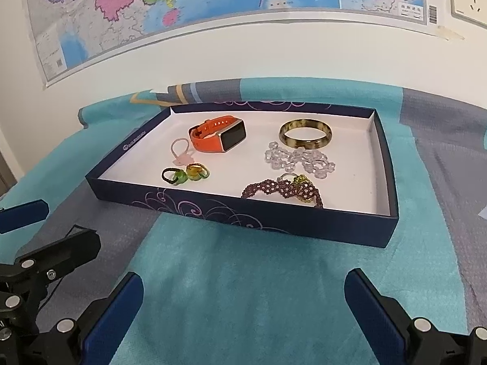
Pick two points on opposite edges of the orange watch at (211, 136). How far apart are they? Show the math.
Physical size ≈ 6.5 cm
Edges: (190, 142), (244, 128)
Size in the image = sqrt((244 - 190)^2 + (142 - 128)^2) = 56 px
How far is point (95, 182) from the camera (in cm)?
22.9
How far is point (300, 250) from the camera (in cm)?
16.8
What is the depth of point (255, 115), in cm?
31.7
